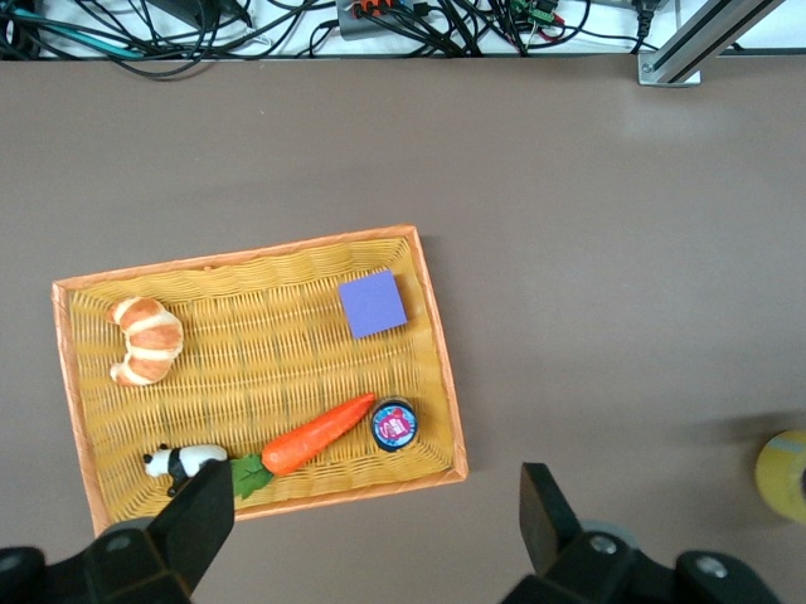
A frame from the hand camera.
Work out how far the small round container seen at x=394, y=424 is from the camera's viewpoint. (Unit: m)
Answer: About 0.494 metres.
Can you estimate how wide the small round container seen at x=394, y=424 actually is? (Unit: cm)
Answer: It's about 4.7 centimetres across.
